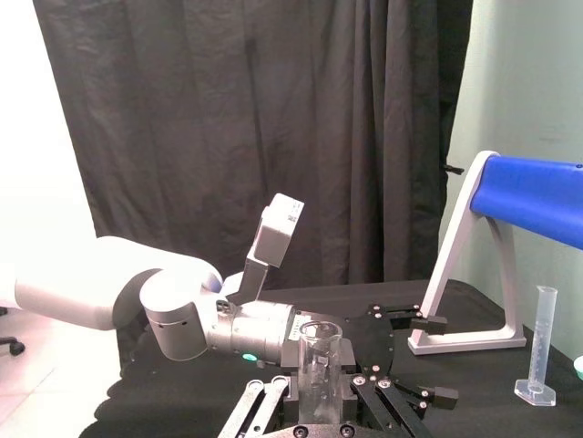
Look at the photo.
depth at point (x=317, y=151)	111.8 centimetres
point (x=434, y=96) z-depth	81.1 centimetres
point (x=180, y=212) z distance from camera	124.1 centimetres
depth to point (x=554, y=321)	86.8 centimetres
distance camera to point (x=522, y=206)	36.9 centimetres
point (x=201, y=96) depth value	112.9 centimetres
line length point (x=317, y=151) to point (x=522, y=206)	79.6 centimetres
